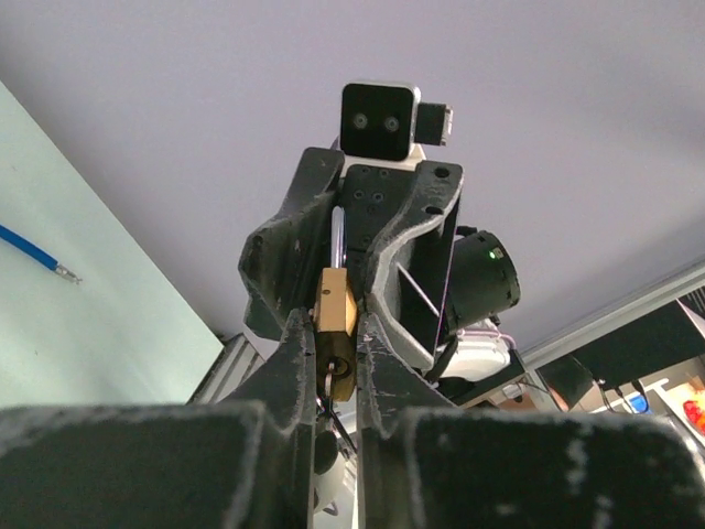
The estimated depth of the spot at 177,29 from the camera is 68.5 cm.
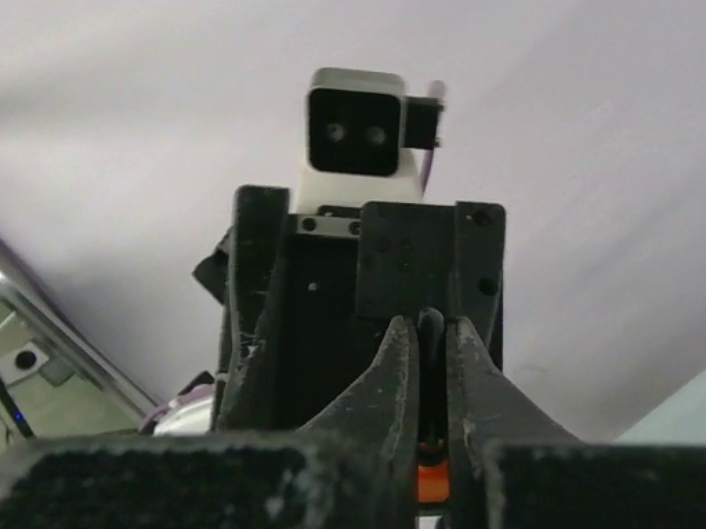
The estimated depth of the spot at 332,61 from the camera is 72.6 cm.
